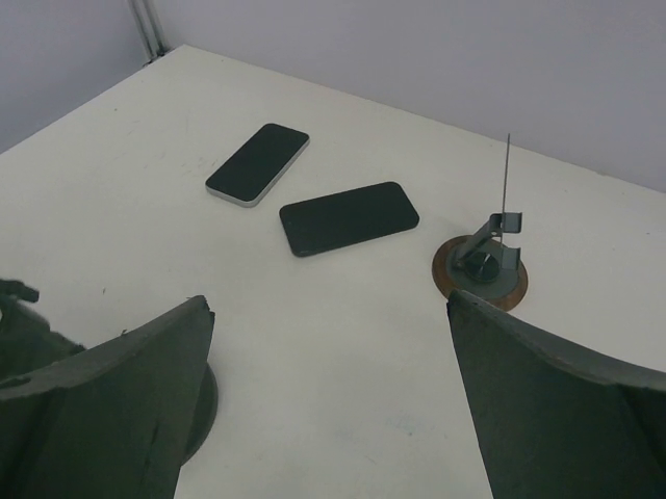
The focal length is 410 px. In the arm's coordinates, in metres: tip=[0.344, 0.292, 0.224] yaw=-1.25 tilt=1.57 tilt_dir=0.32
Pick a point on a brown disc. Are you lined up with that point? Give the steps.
Brown disc: at (440, 270)
Going straight down, the gripper lands at: (338, 449)
Error right in the picture ≈ 0.102 m
Error up in the picture ≈ 0.164 m
Picture right, in the arm's axes = (cos(yaw), sin(yaw)) = (cos(-1.25), sin(-1.25)) = (0.315, -0.949)
Picture up, in the arm's axes = (-sin(yaw), cos(yaw)) = (0.949, 0.315)
Move = error right * picture right + error up * picture up = 0.102 * (0.315, -0.949) + 0.164 * (0.949, 0.315) = (0.188, -0.045) m
Target = tip + move = (0.344, 0.292) + (0.188, -0.045) = (0.532, 0.247) m
Distance to move = sqrt(0.188^2 + (-0.045)^2) = 0.193 m
Lined up (within 0.02 m)? 0.193 >= 0.02, so no
